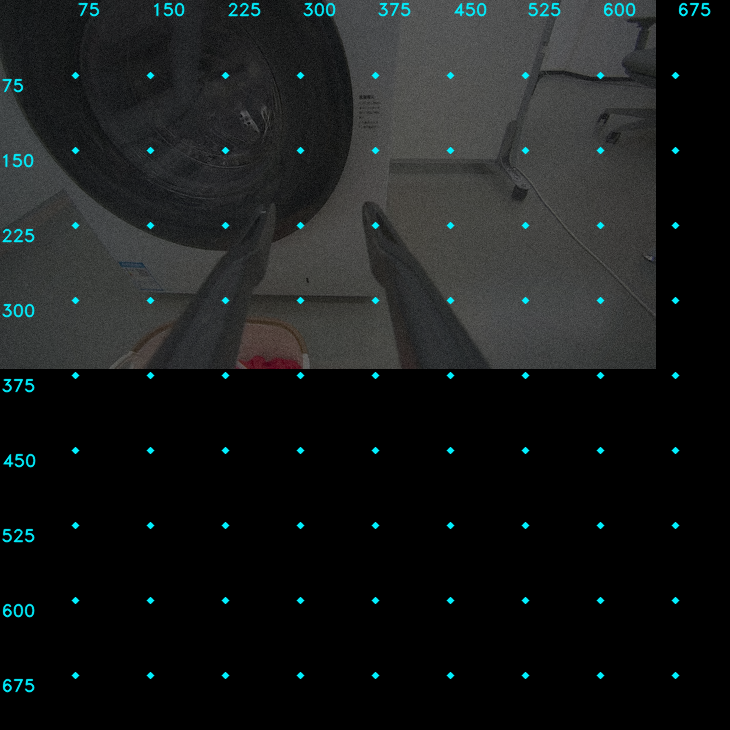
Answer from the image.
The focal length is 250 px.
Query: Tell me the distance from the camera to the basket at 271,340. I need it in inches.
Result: About 18 inches
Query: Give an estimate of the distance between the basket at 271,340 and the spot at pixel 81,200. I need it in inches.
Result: About 18 inches
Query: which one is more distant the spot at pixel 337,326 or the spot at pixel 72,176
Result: The spot at pixel 337,326
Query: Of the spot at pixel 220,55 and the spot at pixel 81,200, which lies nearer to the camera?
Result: The spot at pixel 220,55
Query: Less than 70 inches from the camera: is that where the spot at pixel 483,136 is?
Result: Yes
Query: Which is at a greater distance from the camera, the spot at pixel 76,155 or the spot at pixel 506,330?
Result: The spot at pixel 506,330
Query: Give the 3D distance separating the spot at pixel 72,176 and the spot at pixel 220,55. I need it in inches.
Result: About 13 inches
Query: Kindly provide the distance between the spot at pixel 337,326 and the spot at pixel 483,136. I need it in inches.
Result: About 36 inches
